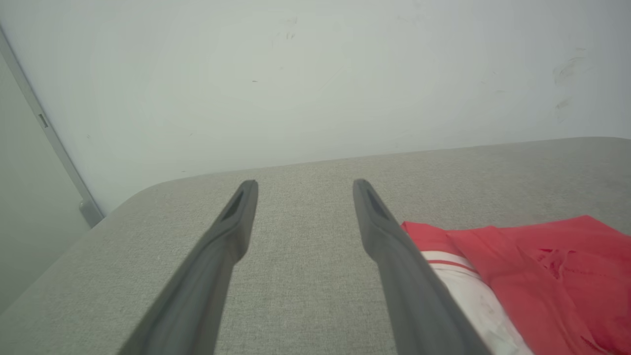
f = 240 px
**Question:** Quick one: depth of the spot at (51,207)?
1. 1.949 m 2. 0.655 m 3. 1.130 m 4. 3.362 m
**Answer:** 2.

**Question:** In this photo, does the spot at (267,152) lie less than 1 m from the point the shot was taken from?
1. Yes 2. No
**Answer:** 1.

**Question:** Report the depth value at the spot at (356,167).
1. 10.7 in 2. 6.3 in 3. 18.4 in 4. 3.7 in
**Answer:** 3.

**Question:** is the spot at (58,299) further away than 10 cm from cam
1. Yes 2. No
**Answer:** 1.

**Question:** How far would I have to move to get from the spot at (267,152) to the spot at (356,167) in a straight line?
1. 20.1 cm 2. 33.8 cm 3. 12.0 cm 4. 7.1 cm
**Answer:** 2.

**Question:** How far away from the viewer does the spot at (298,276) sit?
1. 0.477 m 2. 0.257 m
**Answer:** 2.

